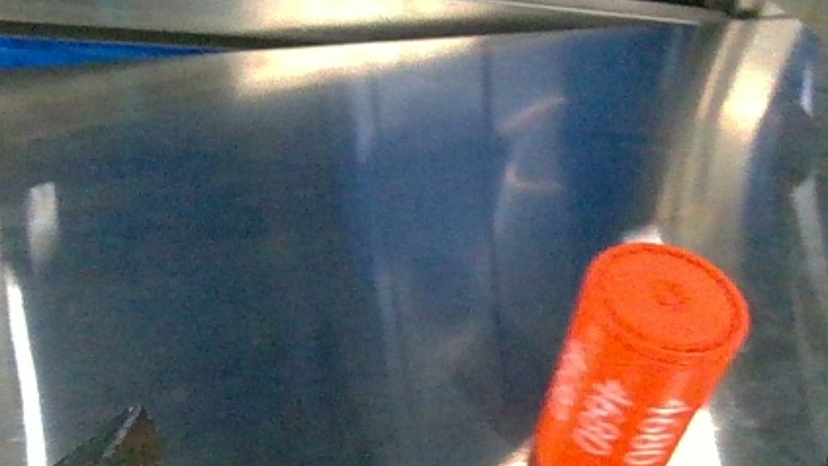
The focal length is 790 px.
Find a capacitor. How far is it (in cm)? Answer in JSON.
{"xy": [643, 376], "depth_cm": 22.4}
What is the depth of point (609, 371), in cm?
22.9
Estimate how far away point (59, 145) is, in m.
0.399
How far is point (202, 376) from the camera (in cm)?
29.9
